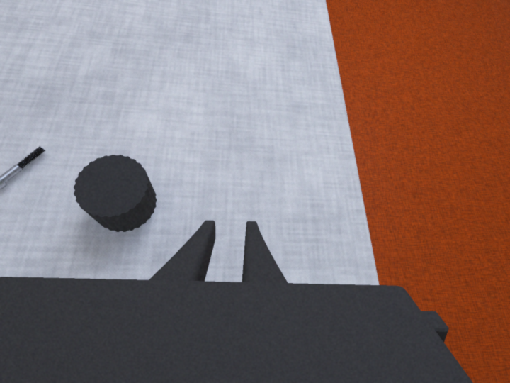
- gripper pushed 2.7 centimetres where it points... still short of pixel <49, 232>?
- Yes.
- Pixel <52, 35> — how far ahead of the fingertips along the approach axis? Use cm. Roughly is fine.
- Around 16 centimetres forward.
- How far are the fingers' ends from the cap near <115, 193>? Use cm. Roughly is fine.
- Around 8 centimetres to the cap near <115, 193>.
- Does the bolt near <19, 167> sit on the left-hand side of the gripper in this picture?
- Yes.
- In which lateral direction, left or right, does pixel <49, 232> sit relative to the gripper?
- From what I can see, left.
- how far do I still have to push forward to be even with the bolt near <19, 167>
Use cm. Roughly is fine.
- About 6 centimetres.
